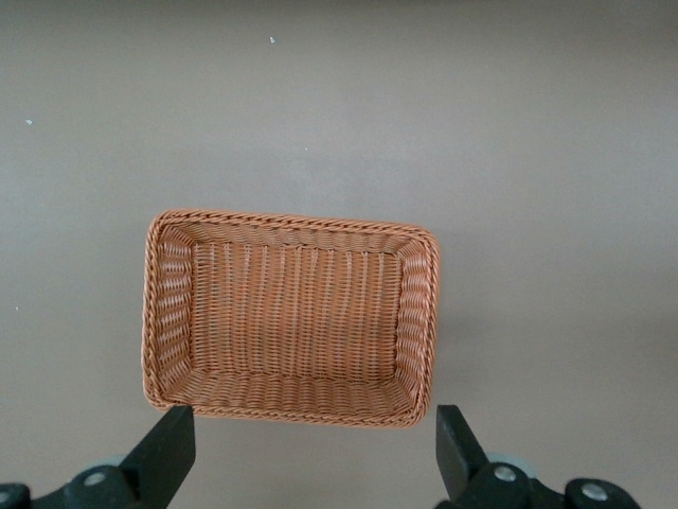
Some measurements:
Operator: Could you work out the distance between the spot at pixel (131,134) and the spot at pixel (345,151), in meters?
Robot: 0.280 meters
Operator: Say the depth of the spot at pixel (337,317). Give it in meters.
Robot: 0.541 meters
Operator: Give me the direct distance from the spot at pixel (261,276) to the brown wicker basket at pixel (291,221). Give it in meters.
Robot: 0.101 meters
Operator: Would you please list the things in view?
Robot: A woven basket, two black gripper fingers and a plain surface.
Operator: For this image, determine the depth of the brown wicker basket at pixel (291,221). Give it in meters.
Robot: 0.478 meters
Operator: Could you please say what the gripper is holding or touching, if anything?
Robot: The gripper doesn't appear to be holding anything, as its two fingers are apart with nothing between them.
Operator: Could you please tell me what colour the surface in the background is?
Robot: The surface is grey.
